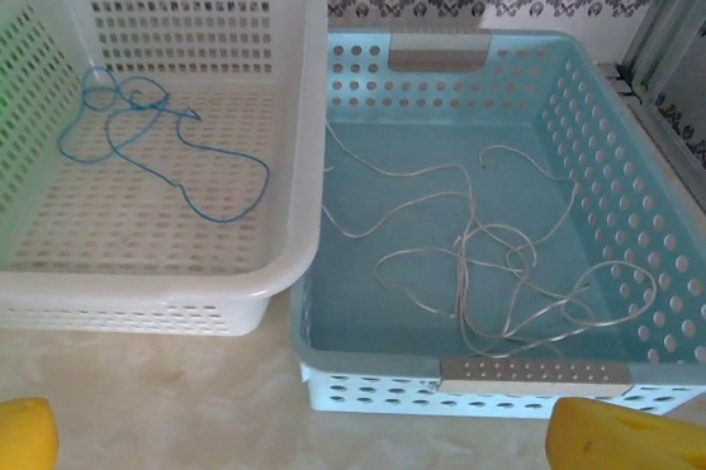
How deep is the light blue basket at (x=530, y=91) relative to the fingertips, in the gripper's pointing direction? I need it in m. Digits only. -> 0.342
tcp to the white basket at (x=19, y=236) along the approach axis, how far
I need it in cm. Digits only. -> 25.8
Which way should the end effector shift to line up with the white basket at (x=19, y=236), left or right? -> left
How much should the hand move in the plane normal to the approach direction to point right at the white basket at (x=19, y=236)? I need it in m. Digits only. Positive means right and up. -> [-0.205, -0.085]
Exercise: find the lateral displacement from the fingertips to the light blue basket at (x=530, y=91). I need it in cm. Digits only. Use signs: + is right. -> 18.7
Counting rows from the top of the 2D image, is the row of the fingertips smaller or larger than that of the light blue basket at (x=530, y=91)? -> larger
